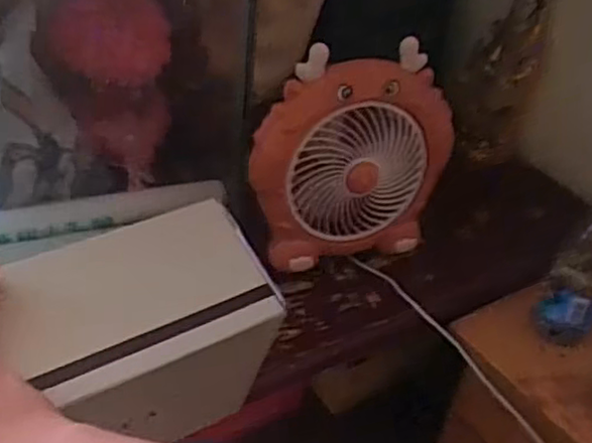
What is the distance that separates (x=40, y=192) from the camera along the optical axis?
0.828 metres

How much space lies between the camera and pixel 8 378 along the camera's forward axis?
1.430 ft

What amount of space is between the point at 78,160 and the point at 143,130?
96mm

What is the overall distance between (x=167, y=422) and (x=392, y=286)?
0.373 metres

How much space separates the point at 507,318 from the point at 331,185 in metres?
0.288

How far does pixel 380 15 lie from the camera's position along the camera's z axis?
1.106 m

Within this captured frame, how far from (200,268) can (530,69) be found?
63.2 centimetres

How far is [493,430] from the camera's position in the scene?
2.852 feet

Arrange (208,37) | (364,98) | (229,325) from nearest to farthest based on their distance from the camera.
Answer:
(229,325), (364,98), (208,37)

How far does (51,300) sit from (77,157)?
0.458m

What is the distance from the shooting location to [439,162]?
0.829 m

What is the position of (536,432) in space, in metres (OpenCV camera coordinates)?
(0.272, 0.240, 0.790)

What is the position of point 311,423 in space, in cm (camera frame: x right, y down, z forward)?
(2.7, 36.4, 125.0)

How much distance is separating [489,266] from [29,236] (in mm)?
571

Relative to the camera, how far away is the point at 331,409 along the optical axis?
1.239 metres

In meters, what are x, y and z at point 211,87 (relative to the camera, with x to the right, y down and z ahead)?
(-0.116, -0.184, 0.946)

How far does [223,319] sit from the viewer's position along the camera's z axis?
0.530m

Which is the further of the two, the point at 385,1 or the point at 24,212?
the point at 385,1

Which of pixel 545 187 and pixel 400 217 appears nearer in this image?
pixel 400 217

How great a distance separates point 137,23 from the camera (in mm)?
878

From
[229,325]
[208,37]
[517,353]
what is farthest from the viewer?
[208,37]

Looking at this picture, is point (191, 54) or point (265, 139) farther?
point (191, 54)

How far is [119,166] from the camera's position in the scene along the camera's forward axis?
91.8 centimetres
